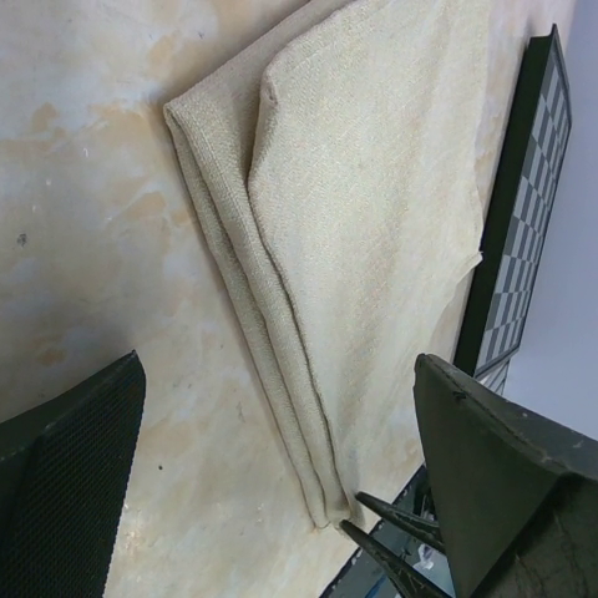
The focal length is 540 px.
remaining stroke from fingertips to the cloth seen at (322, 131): 95 mm
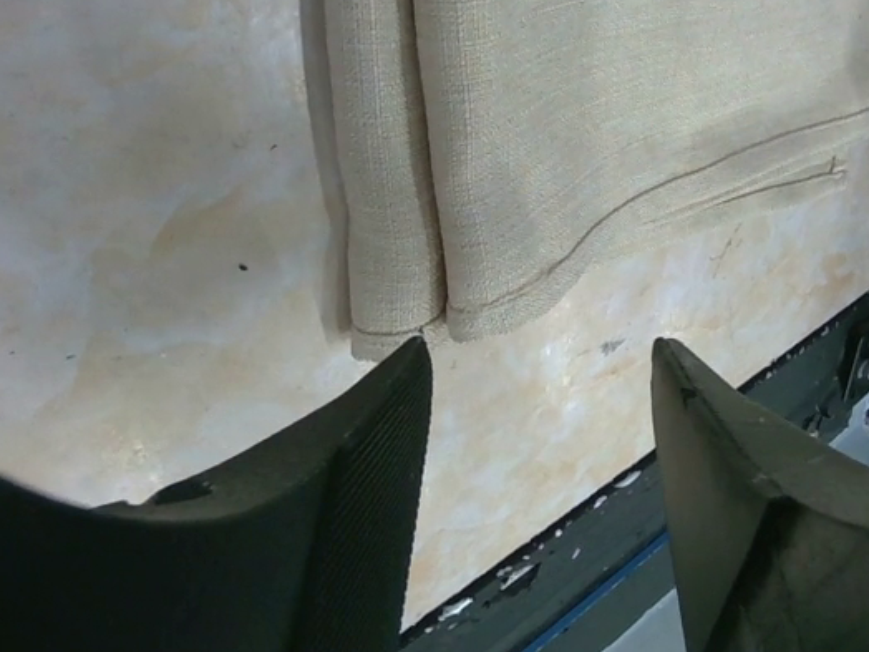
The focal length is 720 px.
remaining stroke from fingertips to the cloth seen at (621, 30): 96 mm
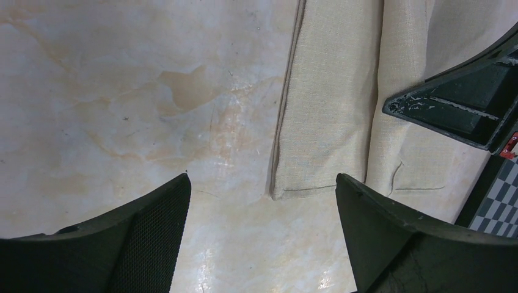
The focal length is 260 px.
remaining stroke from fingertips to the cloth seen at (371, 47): 146 mm
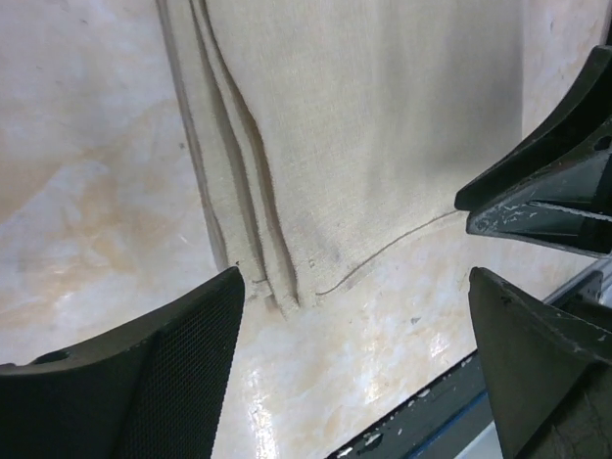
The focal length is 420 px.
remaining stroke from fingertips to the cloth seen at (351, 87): 134 mm
